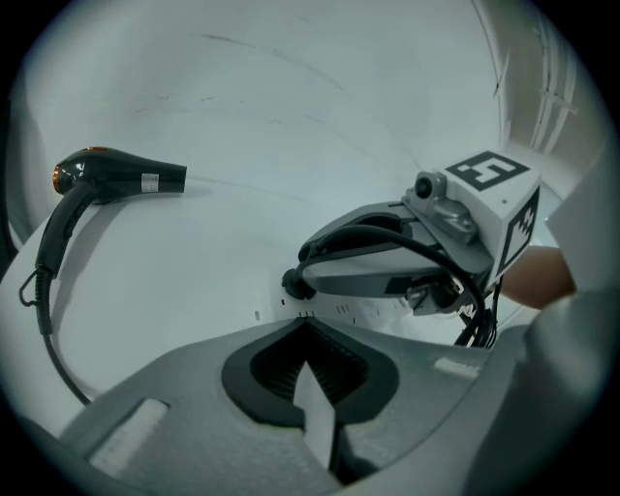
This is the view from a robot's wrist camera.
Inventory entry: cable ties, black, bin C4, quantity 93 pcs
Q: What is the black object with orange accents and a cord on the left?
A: It is a hair dryer.
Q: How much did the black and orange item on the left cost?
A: I can't tell from the photo
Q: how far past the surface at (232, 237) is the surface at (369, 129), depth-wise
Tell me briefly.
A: Around 14.0cm deeper.
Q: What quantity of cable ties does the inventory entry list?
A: The entry lists 93 pcs of cable ties.
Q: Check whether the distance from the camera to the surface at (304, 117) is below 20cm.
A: Nope
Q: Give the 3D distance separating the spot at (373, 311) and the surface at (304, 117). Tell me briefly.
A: About 39.7cm.
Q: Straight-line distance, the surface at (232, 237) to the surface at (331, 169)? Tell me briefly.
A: 33.6cm
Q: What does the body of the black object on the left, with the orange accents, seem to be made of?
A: Hard plastic
